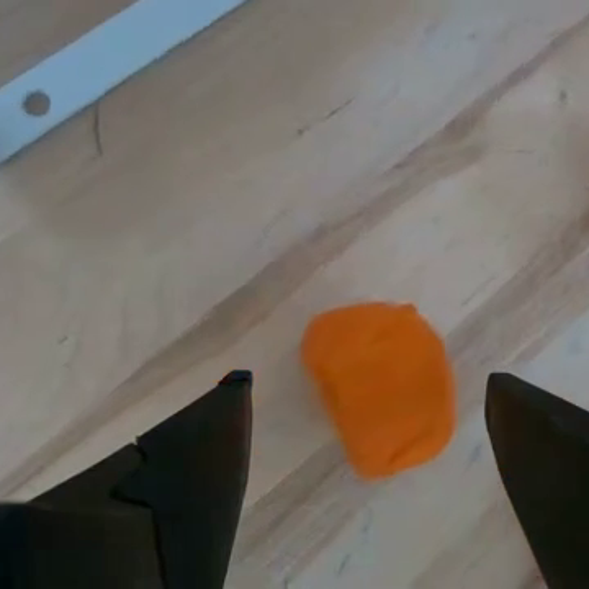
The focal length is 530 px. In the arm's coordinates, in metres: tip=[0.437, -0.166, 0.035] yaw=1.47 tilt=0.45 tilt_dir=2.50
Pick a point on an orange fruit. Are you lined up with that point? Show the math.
Orange fruit: pixel (380, 388)
Spot straight below the gripper: (355, 388)
Offset right in the picture: about 0.006 m
Offset up in the picture: about 0.001 m
Picture right, in the arm's axes = (cos(yaw), sin(yaw)) = (cos(1.47), sin(1.47)) = (0.101, 0.995)
Picture up, in the arm's axes = (-sin(yaw), cos(yaw)) = (-0.995, 0.101)
Move = offset right * picture right + offset up * picture up = 0.006 * (0.101, 0.995) + 0.001 * (-0.995, 0.101) = (0.000, 0.006) m
Target = tip + move = (0.437, -0.166) + (0.000, 0.006) = (0.437, -0.160) m
Length of the move = sqrt(0.000^2 + 0.006^2) = 0.006 m
Lined up (within 0.02 m)? 0.006 < 0.02, so yes
